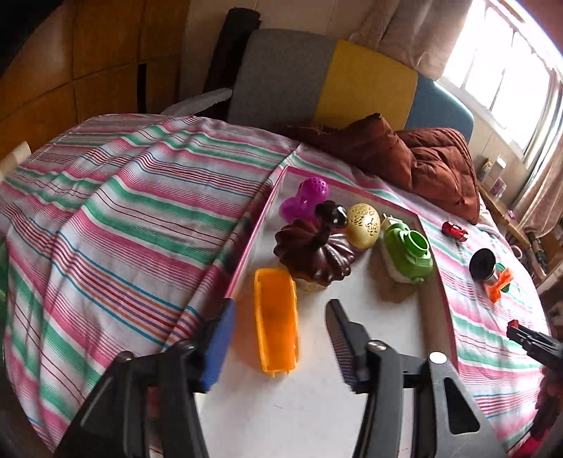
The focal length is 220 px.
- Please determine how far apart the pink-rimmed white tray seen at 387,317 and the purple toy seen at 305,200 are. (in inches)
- 5.3 inches
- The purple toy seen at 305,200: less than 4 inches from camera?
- No
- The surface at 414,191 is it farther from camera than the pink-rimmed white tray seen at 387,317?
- Yes
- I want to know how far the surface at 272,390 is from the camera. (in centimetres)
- 11.6 centimetres
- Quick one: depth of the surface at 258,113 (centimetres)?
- 80.6 centimetres
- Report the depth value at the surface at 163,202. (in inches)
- 8.4 inches
